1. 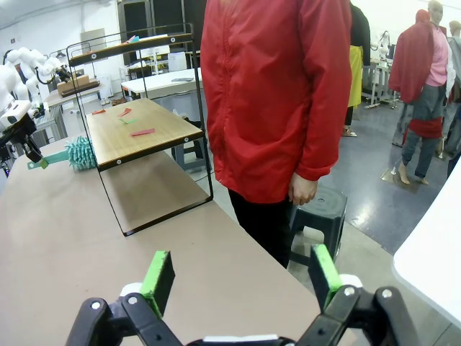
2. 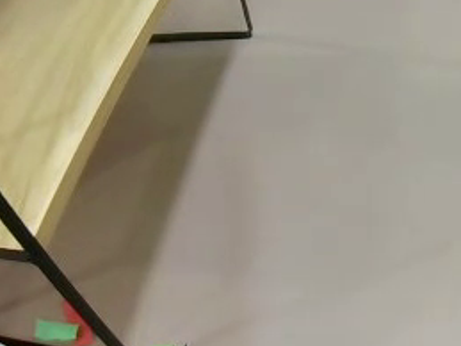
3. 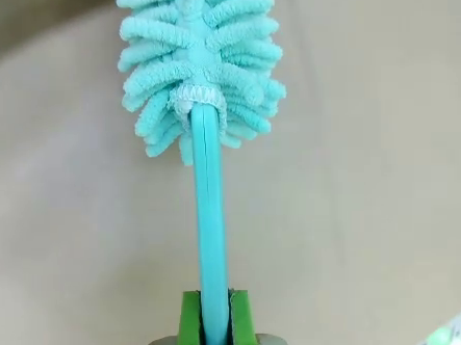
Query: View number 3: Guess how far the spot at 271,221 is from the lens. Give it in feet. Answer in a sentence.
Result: The spot at 271,221 sits about 1.0 ft away.
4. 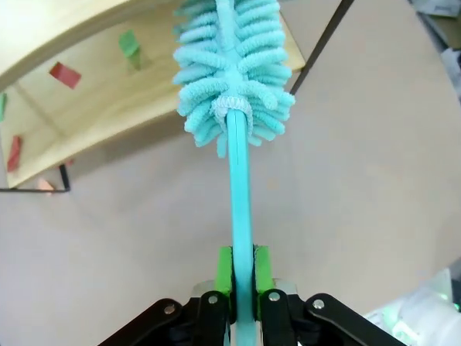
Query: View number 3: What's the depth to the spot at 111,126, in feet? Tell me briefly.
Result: Looks like 0.9 ft.
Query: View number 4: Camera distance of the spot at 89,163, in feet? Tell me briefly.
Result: About 1.5 ft from the camera.
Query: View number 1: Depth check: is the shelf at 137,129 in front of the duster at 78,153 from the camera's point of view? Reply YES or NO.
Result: YES
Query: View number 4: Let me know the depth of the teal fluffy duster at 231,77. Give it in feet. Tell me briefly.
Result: Somewhere near 0.4 ft.
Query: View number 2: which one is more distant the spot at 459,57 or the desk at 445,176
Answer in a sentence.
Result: I'd go with the spot at 459,57.
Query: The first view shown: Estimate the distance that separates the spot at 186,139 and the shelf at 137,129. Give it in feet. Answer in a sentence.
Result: My estimate is 0.4 ft.
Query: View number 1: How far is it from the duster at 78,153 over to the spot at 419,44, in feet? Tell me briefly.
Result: Approximately 7.4 ft.
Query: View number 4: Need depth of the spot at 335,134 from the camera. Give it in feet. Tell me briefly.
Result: Close to 1.5 ft.
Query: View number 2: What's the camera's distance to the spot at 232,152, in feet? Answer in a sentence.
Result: I'd say 2.0 ft.
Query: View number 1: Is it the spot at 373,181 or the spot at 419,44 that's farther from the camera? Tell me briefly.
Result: Probably the spot at 373,181.
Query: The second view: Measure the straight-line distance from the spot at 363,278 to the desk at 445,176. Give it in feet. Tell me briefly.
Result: Around 0.4 ft, point to point.
